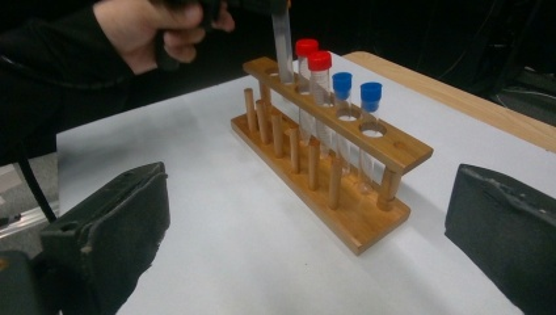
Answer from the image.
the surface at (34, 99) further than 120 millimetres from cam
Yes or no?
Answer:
Yes.
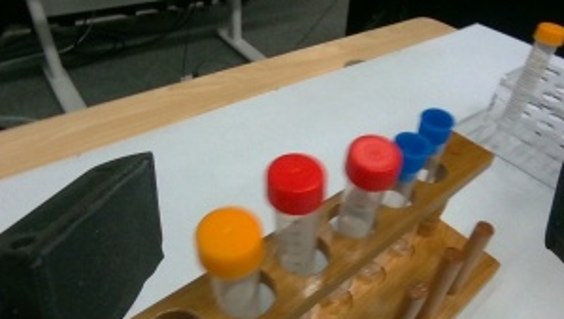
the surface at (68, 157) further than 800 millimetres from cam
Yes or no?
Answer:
No.
